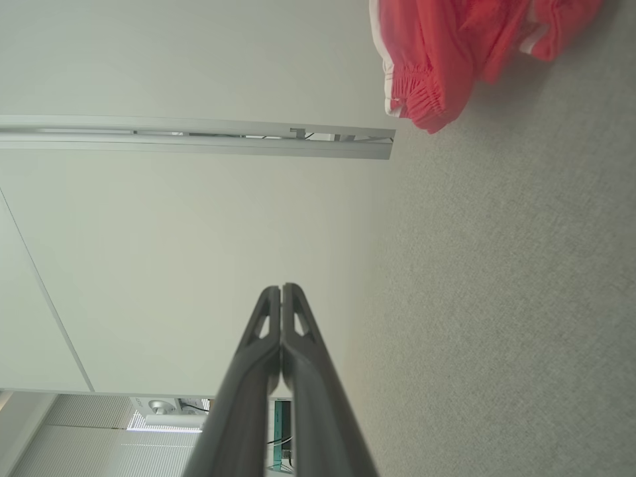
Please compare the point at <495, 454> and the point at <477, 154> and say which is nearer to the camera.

the point at <495, 454>

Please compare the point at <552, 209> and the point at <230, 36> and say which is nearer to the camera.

the point at <552, 209>

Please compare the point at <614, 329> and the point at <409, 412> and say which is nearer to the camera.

the point at <614, 329>

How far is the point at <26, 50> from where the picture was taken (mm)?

524 mm

